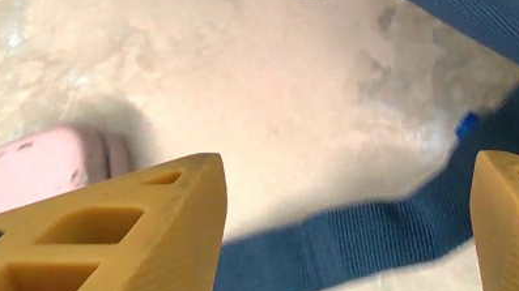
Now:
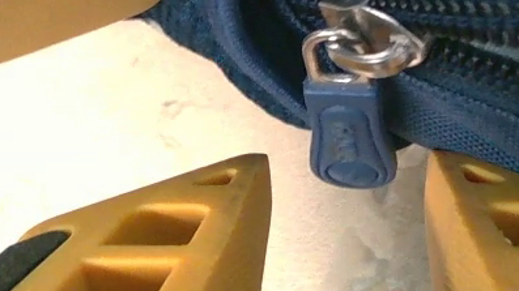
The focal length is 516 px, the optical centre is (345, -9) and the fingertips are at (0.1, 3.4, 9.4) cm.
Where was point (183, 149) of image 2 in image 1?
[239, 2]
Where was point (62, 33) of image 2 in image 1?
out of view
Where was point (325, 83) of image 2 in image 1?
out of view
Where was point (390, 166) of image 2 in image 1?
out of view
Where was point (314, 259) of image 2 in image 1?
[336, 68]
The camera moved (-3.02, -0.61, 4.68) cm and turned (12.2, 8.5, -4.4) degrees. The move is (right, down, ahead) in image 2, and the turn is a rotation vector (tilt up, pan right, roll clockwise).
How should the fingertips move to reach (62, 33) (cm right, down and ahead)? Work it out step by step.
In image 1: out of view, so can't triangulate
Depth ≈ 7.9 cm
Right of the camera = (x − centre x) × depth ÷ focal length = (62 − 345) × 7.9 ÷ 516 = -4.3 cm
Down from the camera = (y − centre y) × depth ÷ focal length = (33 − (-9)) × 7.9 ÷ 516 = 0.6 cm
Offset = (right, down, depth) − fingertips = (-4.3, 0.6, 7.9) − (0.1, 3.4, 9.4) = (-4.4, -2.8, -1.5) cm
Is that point where the fingertips would close? no
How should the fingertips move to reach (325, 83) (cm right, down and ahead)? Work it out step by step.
In image 1: out of view, so can't triangulate
Depth ≈ 6.8 cm
Right of the camera = (x − centre x) × depth ÷ focal length = (325 − 345) × 6.8 ÷ 516 = -0.3 cm
Down from the camera = (y − centre y) × depth ÷ focal length = (83 − (-9)) × 6.8 ÷ 516 = 1.2 cm
Offset = (right, down, depth) − fingertips = (-0.3, 1.2, 6.8) − (0.1, 3.4, 9.4) = (-0.4, -2.2, -2.6) cm
Is that point where the fingertips would close? no
